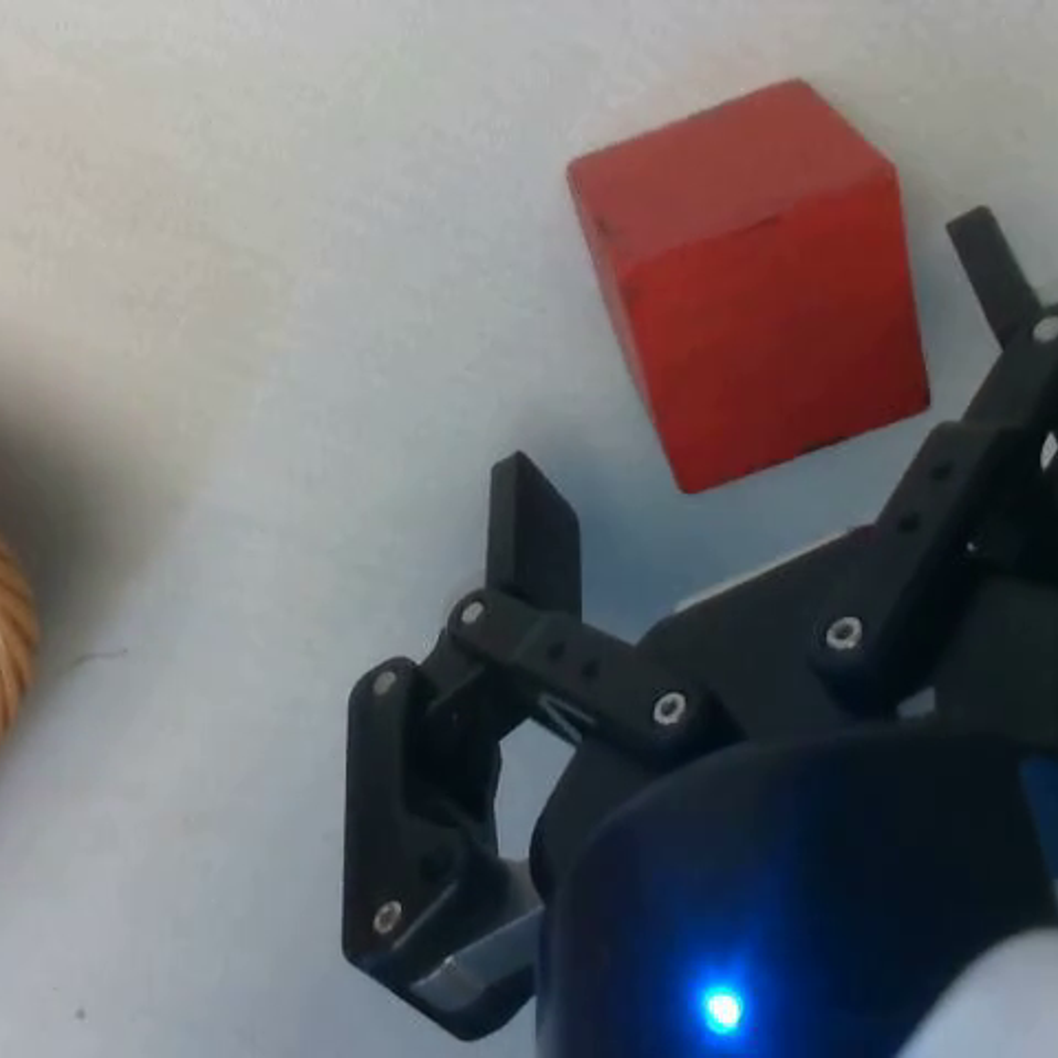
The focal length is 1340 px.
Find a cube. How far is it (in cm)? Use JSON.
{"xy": [746, 230], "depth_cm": 21.5}
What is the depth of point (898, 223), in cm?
22.0
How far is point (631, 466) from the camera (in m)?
0.299
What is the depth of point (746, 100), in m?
0.252
